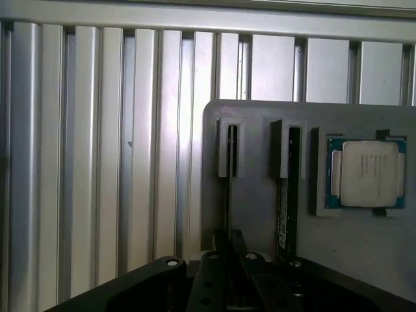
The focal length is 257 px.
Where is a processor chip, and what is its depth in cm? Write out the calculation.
Pixel: (368, 173)
Edge pixels: (328, 173), (403, 174)
Span in the image = √((403 − 328)² + (174 − 173)²) = 75 px
Real span ≈ 5.1 cm
Distance = focal length × real span / span in the image = 257 × 5.1 / 75 = 17.5 cm
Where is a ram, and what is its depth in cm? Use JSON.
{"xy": [283, 208], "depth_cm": 16.3}
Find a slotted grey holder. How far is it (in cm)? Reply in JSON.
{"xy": [258, 195], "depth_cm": 17.3}
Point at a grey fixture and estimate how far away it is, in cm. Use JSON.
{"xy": [260, 214], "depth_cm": 17.4}
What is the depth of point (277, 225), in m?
0.173
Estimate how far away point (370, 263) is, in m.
0.178
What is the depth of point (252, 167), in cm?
17.3
